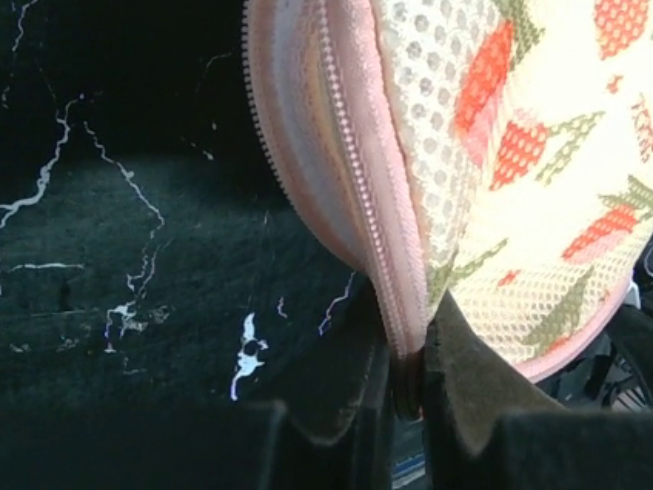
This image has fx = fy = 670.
**Depth to the surface at 596,324, please. (in cm)**
approx. 19.4 centimetres

**Is it the case that the surface at 225,119 lies farther from the camera than the surface at 388,218?**
yep

**How far do you reckon the surface at 596,324 is from the surface at 225,119 in cm?**
approx. 12.3 centimetres

